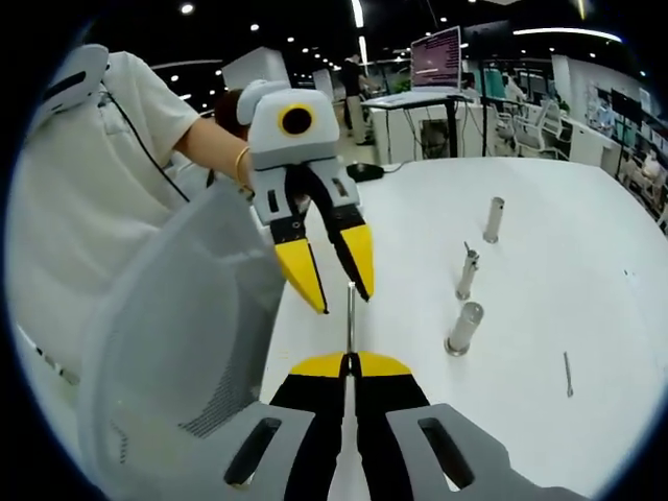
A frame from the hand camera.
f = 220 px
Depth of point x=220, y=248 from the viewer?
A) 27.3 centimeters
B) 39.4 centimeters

A)

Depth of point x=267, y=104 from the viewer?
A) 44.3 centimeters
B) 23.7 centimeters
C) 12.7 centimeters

C)

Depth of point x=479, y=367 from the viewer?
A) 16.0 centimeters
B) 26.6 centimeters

A)

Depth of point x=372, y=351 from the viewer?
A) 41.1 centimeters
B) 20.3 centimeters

B)

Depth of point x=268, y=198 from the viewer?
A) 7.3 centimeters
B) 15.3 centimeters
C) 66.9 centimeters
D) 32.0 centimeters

B)

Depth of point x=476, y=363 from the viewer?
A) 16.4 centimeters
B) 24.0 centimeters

A)

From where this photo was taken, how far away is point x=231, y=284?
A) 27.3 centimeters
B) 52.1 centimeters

A)

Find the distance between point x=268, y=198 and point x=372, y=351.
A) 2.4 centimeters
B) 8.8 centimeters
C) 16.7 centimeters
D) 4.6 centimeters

C)

